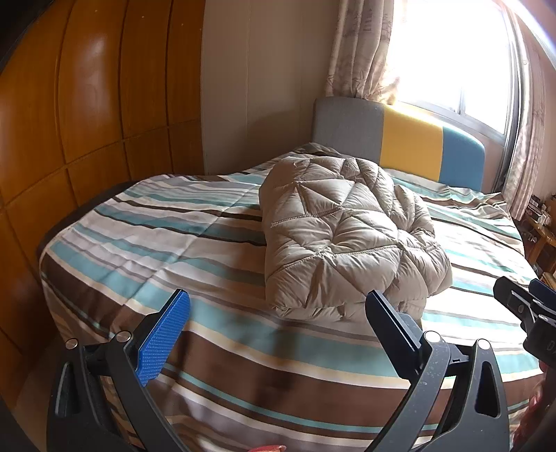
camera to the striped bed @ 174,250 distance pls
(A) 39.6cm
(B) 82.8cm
A
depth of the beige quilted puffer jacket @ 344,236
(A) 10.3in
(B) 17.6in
A
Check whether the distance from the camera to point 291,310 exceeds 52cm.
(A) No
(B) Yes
A
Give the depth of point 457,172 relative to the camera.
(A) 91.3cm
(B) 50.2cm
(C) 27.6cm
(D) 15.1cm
A
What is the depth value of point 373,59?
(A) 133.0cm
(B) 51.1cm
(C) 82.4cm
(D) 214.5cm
C
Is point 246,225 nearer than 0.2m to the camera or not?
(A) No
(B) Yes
A
